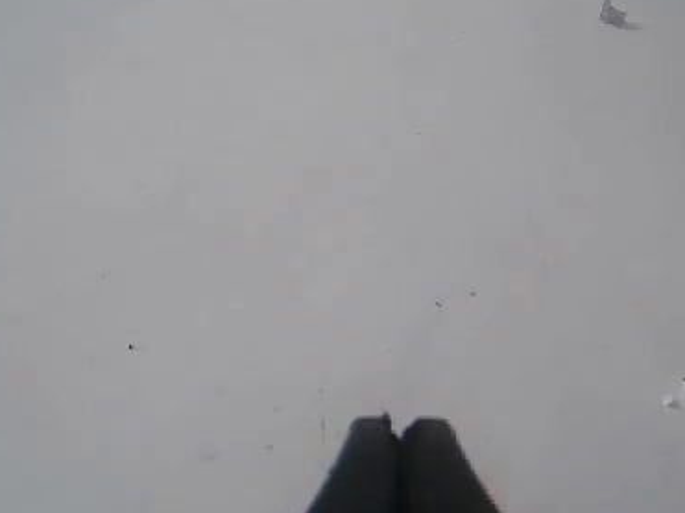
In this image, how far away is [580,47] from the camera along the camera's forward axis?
47.8cm

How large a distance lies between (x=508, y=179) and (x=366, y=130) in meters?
0.065

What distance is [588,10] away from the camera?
0.509 metres

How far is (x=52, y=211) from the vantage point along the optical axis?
330 mm

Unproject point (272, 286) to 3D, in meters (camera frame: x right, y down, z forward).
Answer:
(-0.024, 0.011, 0.320)

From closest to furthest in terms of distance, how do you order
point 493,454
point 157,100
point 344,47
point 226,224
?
point 493,454 < point 226,224 < point 157,100 < point 344,47

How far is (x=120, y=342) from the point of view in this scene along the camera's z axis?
294 millimetres

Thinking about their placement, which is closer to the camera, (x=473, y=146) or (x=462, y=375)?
(x=462, y=375)

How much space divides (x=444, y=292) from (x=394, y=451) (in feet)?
0.751

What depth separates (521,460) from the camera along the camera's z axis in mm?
285

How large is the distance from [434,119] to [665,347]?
145 millimetres

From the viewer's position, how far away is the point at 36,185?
33.9cm

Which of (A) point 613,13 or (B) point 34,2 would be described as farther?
(A) point 613,13

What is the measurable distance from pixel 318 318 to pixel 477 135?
0.137 m

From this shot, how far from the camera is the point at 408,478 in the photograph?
0.320 ft

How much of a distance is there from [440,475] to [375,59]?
357 mm

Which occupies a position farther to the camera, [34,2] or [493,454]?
[34,2]

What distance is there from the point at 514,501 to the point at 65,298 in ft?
0.516

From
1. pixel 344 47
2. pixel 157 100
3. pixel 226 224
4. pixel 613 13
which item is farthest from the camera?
pixel 613 13

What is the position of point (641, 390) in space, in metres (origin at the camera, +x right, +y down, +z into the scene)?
(0.104, 0.046, 0.313)

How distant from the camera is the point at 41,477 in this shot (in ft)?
0.848

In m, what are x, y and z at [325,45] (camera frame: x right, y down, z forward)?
(-0.008, -0.102, 0.437)

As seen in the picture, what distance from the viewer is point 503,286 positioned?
33.8 cm
